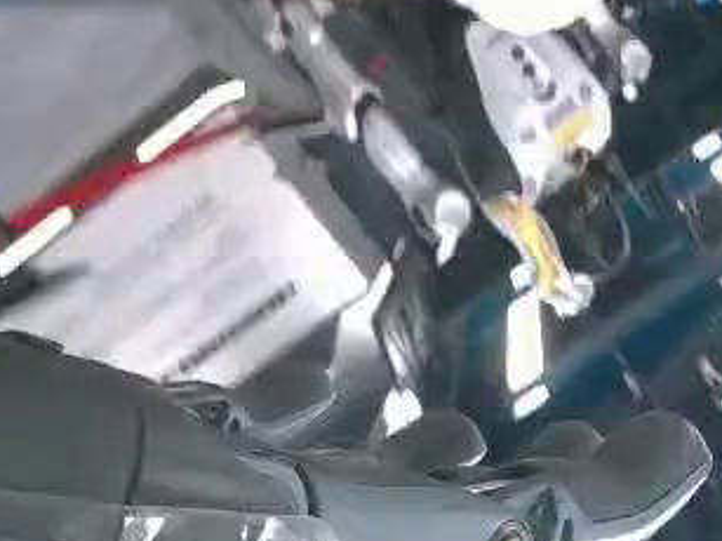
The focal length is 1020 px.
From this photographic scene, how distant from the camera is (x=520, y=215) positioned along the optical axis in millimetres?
1880

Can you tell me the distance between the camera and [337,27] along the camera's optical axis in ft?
6.507

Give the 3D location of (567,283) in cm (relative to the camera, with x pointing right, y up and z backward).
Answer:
(39.6, -2.3, -191.2)

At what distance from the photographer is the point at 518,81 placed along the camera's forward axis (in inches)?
77.66

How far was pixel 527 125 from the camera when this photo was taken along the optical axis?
198.5 centimetres

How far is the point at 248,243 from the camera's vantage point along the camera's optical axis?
5.569 m

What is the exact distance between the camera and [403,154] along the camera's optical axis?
1985 mm

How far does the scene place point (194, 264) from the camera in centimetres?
555.4

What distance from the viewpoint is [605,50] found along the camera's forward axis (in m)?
2.068

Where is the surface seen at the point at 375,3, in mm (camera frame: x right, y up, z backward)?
(31, 530, -1990)

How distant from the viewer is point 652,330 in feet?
12.004
